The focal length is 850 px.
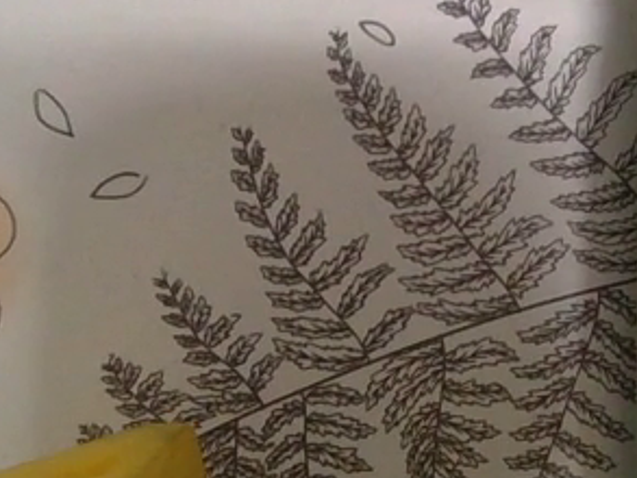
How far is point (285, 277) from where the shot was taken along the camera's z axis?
0.374 ft

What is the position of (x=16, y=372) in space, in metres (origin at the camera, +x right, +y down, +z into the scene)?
(-0.037, 0.016, 0.113)

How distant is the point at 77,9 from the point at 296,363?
0.054 meters

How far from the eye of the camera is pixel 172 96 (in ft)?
0.369

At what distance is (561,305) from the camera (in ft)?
0.380

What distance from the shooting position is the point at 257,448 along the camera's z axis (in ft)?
0.377

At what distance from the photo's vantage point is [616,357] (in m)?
0.116

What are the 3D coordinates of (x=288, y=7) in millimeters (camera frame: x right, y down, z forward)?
(-4, -31, 113)

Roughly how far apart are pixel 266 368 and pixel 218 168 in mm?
27

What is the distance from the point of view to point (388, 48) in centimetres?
11.3

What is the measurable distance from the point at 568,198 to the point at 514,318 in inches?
0.72

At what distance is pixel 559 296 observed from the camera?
0.116 metres

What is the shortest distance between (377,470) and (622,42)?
2.68 inches

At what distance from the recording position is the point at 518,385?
116 millimetres

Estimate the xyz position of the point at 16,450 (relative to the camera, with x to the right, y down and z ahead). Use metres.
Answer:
(-0.037, 0.026, 0.114)

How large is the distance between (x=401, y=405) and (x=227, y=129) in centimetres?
4.3

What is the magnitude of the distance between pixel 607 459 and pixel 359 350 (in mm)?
38

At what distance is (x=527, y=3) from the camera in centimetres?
11.4
